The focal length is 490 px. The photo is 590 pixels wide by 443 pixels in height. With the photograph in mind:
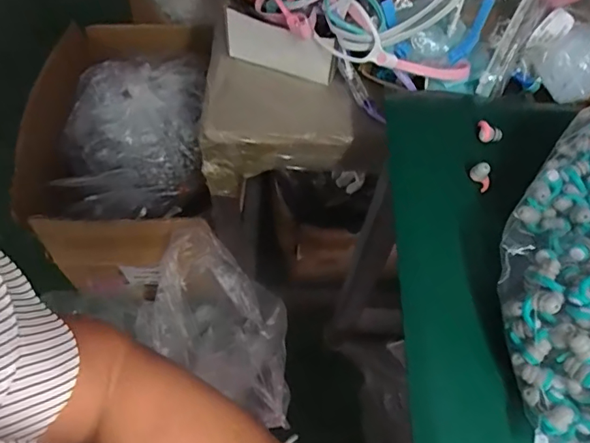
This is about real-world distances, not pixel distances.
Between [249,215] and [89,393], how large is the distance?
2.606 feet

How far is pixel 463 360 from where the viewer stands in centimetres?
34.3

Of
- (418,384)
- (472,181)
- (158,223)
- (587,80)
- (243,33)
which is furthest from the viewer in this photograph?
(158,223)

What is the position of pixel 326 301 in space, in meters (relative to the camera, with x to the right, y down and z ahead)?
(0.066, 0.165, 1.022)

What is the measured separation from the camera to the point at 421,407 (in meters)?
0.337

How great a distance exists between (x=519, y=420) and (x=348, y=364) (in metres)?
0.768

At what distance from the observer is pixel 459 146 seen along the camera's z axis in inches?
17.46

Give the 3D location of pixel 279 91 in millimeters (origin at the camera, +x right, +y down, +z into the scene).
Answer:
(-19, -157, 598)

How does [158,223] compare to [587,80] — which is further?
[158,223]

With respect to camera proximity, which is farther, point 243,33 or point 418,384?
point 243,33

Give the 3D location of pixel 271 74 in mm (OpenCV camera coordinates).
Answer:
(-28, -175, 591)

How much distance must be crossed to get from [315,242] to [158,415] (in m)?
0.674

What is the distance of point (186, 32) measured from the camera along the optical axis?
1092 millimetres

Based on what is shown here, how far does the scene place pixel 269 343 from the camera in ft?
2.994

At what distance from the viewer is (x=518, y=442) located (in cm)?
32.4

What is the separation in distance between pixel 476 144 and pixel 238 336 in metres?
0.664

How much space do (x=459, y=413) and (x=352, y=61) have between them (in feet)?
1.179

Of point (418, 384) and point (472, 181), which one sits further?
point (472, 181)

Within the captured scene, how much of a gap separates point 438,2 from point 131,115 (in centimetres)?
64.9

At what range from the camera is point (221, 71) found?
567 mm

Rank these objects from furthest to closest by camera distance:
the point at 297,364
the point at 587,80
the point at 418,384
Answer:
the point at 297,364 > the point at 587,80 > the point at 418,384

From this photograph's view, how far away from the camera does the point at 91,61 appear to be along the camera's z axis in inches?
40.72

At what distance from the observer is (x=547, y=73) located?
19.83 inches
